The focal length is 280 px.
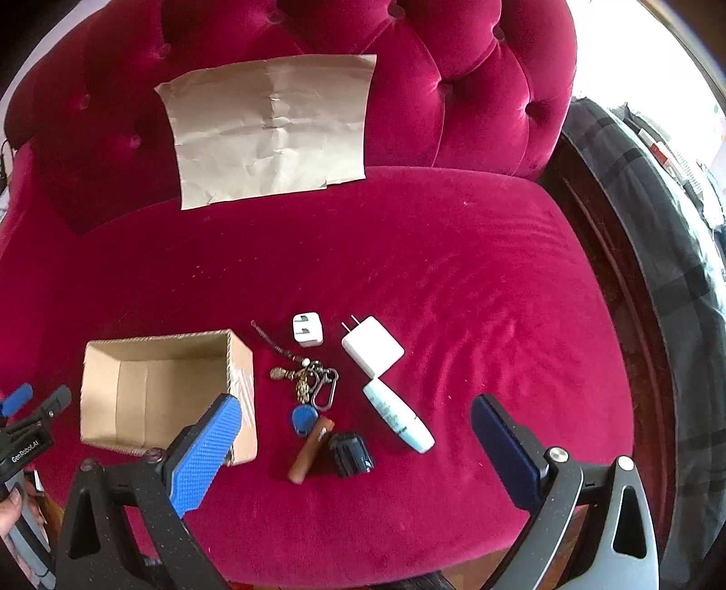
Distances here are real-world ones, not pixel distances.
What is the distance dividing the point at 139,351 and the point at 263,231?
0.22 meters

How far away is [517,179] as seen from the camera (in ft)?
1.43

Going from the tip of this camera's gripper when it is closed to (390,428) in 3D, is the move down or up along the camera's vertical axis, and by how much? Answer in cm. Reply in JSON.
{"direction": "down", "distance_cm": 7.7}

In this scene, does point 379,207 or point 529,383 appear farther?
point 379,207

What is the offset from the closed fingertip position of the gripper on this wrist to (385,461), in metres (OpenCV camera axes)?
(0.025, 0.110, 0.120)

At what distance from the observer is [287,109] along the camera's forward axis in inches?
12.34

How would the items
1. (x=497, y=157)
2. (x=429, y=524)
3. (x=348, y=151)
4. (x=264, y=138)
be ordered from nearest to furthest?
(x=429, y=524) → (x=264, y=138) → (x=348, y=151) → (x=497, y=157)

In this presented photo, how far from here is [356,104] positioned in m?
0.33

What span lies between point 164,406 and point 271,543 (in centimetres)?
19.1

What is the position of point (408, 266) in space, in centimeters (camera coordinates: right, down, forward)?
(6.0, -5.9, 33.4)

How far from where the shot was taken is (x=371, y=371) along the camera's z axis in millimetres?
264

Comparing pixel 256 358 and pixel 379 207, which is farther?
pixel 379 207

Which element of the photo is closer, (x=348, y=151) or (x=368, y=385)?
(x=368, y=385)

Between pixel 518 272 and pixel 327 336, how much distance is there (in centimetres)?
27.1

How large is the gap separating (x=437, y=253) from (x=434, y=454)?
24.0cm

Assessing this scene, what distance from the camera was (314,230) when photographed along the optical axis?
35.1cm

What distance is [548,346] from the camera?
11.99 inches

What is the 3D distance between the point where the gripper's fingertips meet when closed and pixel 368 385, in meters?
0.14

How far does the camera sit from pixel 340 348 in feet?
0.96

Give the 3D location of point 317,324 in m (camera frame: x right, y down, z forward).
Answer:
(-0.041, 0.010, 0.273)

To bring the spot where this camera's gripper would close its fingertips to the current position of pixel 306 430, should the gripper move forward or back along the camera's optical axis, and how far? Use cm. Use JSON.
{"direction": "forward", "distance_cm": 12.8}

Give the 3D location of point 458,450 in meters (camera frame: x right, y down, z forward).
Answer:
(0.105, 0.143, 0.256)

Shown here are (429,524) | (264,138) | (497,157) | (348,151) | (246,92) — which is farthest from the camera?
(497,157)

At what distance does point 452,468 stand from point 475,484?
0.119 ft

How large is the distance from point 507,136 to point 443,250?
0.29 metres

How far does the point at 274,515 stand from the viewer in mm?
220

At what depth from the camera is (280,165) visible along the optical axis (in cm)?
37.2
